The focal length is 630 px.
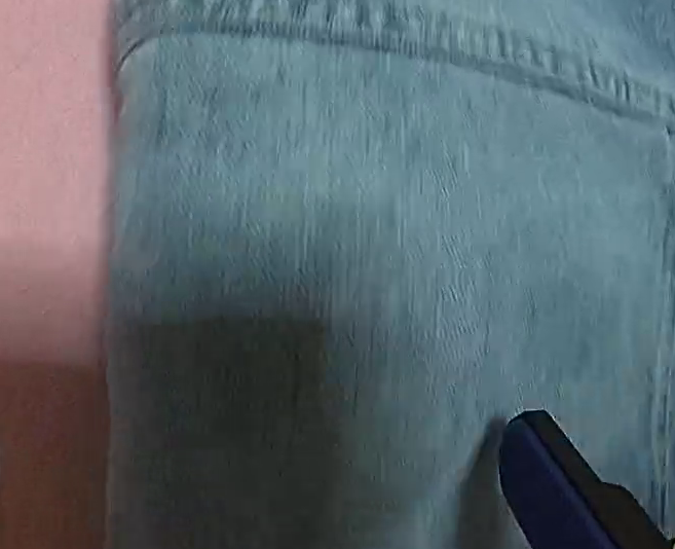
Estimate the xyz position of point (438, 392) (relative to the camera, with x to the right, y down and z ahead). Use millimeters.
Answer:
(19, 22, 119)

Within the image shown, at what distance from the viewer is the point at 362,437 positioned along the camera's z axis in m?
0.11

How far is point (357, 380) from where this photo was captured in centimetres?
11.4

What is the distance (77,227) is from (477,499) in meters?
0.10

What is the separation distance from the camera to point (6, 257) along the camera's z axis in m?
0.11

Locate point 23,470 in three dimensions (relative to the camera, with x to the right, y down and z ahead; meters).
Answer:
(-0.063, 0.041, 0.114)

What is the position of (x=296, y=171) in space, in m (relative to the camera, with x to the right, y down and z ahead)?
(-0.007, -0.018, 0.113)

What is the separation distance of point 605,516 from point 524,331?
1.96 inches

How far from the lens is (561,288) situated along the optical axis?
0.437 feet

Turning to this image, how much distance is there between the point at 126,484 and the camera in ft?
0.36

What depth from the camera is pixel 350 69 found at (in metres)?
0.12

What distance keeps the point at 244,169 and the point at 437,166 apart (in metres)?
0.04

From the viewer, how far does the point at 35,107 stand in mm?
115

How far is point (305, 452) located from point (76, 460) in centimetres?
4.7

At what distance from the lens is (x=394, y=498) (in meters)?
0.12

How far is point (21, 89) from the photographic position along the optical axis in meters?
0.11

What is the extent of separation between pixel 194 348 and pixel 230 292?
0.01 m

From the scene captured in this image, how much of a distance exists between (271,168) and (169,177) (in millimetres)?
19
